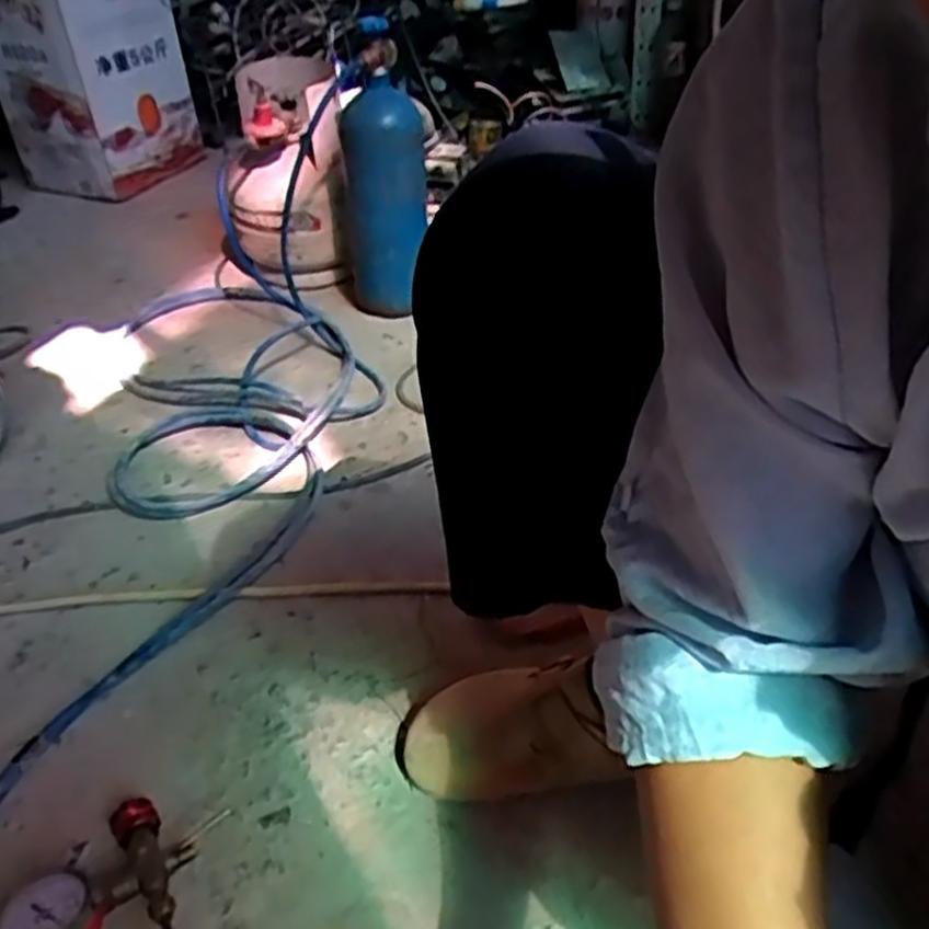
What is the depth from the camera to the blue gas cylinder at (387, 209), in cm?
114.8
